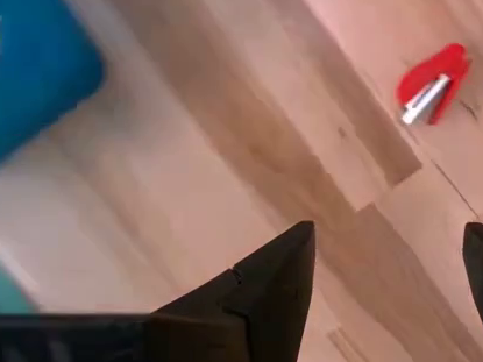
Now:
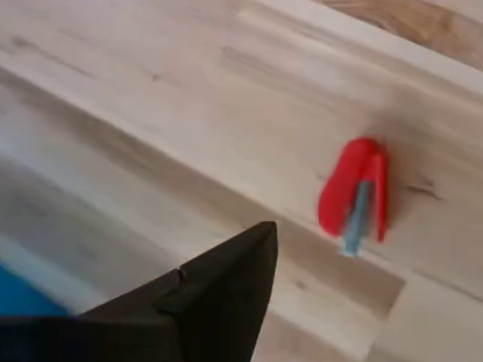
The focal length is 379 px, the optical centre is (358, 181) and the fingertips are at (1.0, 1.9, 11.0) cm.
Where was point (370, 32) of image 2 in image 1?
out of view
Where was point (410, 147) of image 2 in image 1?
[479, 76]
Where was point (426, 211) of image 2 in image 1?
[463, 125]
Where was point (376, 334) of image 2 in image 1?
[377, 198]
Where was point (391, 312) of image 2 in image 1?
[398, 186]
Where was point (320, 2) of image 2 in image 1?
out of view
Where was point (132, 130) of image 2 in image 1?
out of view
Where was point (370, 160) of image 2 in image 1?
[457, 66]
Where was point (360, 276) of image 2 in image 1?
[391, 147]
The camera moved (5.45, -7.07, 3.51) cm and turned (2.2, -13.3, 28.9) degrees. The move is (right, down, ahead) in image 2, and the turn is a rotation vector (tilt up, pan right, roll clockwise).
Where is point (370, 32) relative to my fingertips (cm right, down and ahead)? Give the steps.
Same point in image 1: out of view, so can't triangulate
Estimated depth ≈ 15.1 cm
Right of the camera = (x - centre x) · depth / focal length = (370 - 358) · 15.1 / 379 = 0.5 cm
Down from the camera = (y - centre y) · depth / focal length = (32 - 181) · 15.1 / 379 = -5.9 cm
From the fingertips = (right, down, depth) - fingertips = (0.5, -5.9, 15.1) - (1.0, 1.9, 11.0) = (-0.5, -7.8, 4.1) cm
If I closed now, would that point be between the fingertips? no
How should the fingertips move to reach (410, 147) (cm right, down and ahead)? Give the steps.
Same point in image 1: (479, 76)
Lens distortion: small
Without the rotation = (479, 76) rotated by (-2.2, 13.3, -28.9) degrees = (508, 11)
Parallax in y = 11 - 147 = -136 px
Pixels from centre = 11 - 181 = -170 px
Depth = (focal length · move down - pixels from centre · move ahead) / parallax = (379 · (-7.07) - (-170) · 3.51) / (-136) = (-2679.53 - (-596.7)) / (-136) = -2082.83 / (-136) = 15.3 cm
Right of the camera = (x - centre x) · depth / focal length = (410 - 358) · 15.3 / 379 = 2.1 cm
Down from the camera = (y - centre y) · depth / focal length = (147 - 181) · 15.3 / 379 = -1.4 cm
From the fingertips = (right, down, depth) - fingertips = (2.1, -1.4, 15.3) - (1.0, 1.9, 11.0) = (1.1, -3.3, 4.3) cm
If I closed now, would that point be between the fingertips? no
